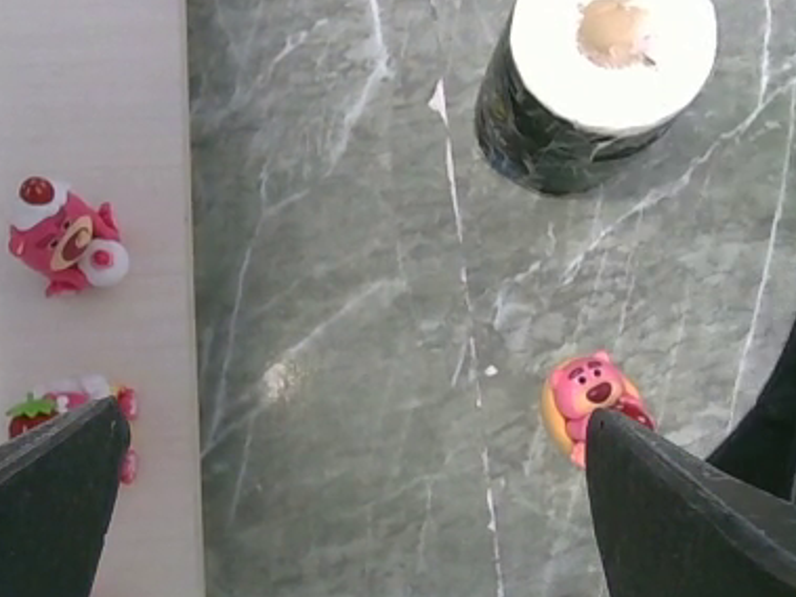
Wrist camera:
How wide does the pink plastic figurine at column 66, row 240 measure (inches)? Format: JSON
=> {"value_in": 2.0}
